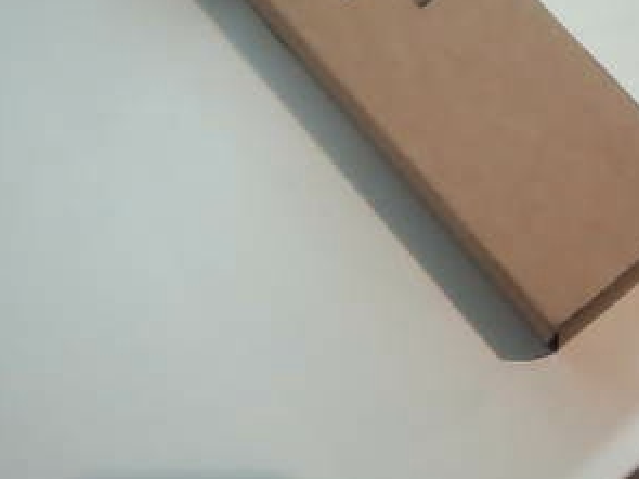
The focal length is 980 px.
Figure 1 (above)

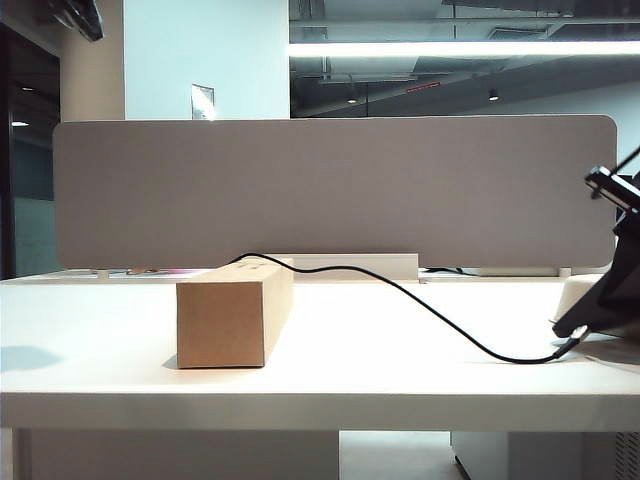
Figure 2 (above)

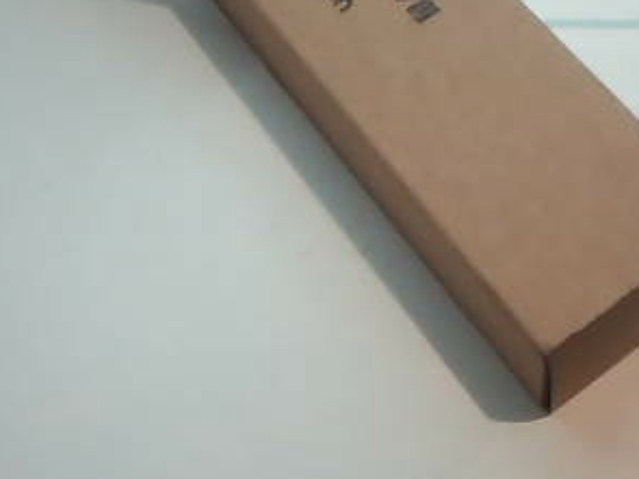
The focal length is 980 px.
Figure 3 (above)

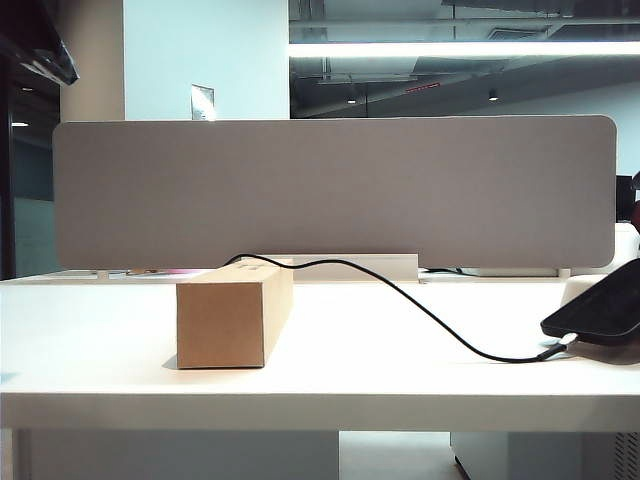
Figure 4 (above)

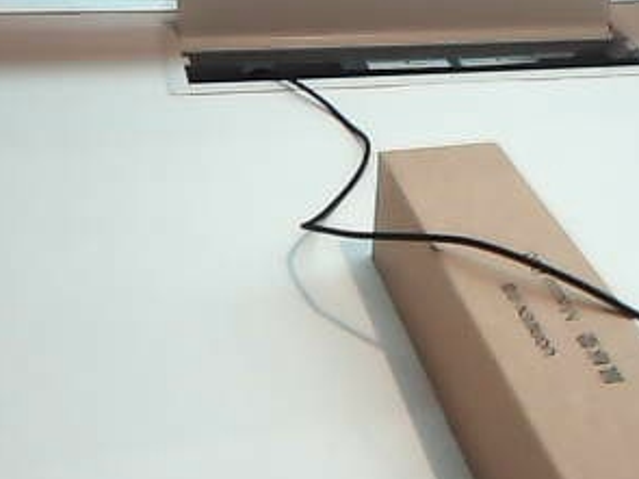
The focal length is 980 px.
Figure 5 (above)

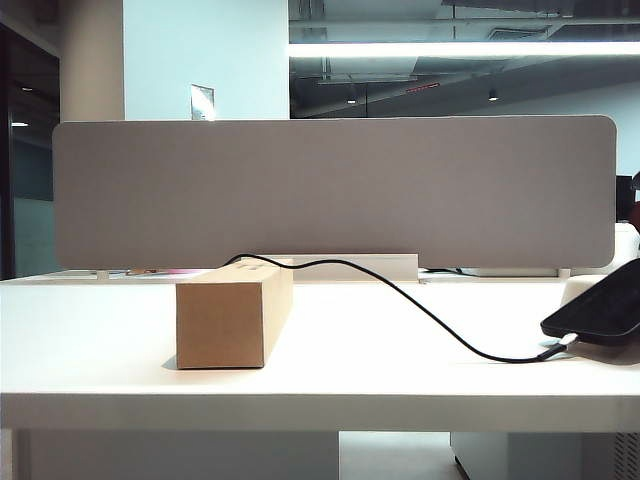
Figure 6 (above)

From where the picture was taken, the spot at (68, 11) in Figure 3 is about 40.2 cm away.
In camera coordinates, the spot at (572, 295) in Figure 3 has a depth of 25.5 cm.
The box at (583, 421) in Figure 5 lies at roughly 33.9 cm from the camera.
